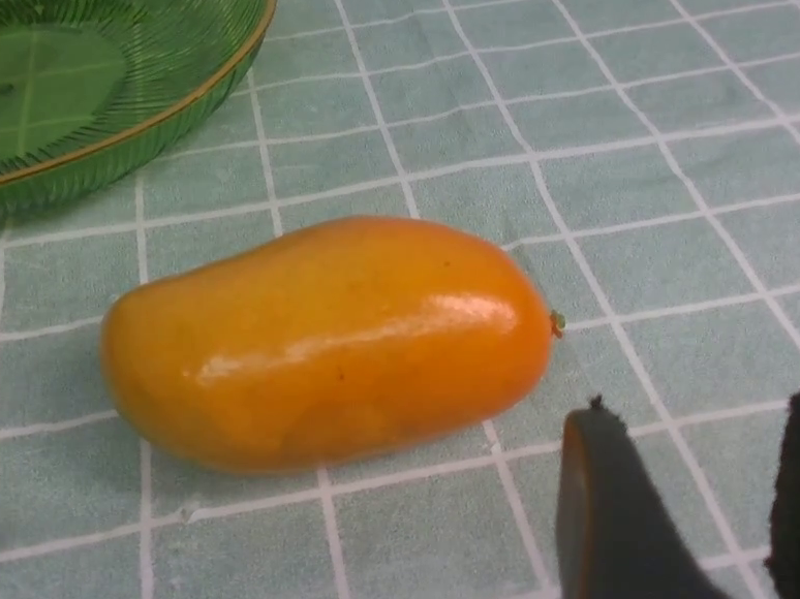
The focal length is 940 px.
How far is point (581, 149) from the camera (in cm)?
34.5
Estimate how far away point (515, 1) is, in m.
0.43
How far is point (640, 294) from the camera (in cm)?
28.9
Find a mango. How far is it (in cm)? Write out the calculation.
Position in the image: (317, 352)
Edge pixels: (119, 411), (532, 283)
Size in pixels = √((532 − 119)² + (411 − 283)²) = 432 px
Actual size ≈ 11.1 cm
Depth = focal length × actual size ÷ size in pixels = 940 × 11.1 ÷ 432 = 24.2 cm
